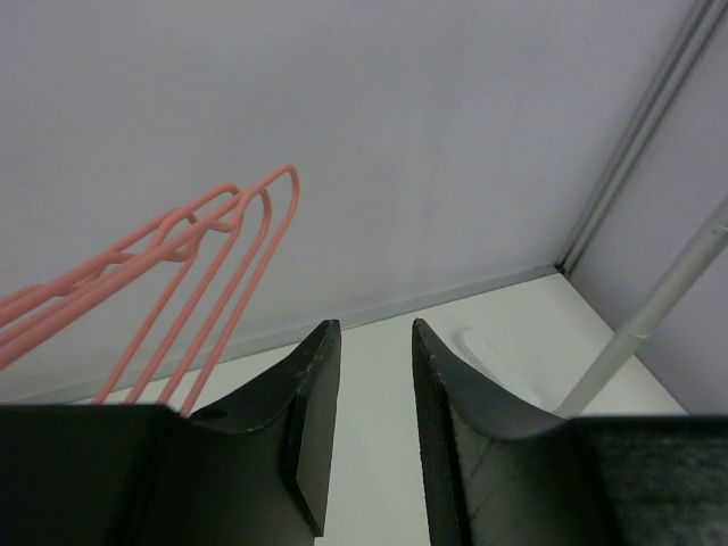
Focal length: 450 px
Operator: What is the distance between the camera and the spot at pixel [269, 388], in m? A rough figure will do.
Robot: Approx. 0.09m
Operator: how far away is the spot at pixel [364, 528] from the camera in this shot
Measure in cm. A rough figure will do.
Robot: Approx. 51cm
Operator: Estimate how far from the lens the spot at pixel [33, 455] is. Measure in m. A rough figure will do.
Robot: Approx. 0.03m
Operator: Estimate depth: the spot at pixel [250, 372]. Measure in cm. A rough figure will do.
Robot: Approx. 64cm
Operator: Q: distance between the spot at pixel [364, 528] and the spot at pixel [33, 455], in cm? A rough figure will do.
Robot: Approx. 55cm
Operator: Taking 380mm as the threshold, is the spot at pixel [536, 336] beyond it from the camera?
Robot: Yep
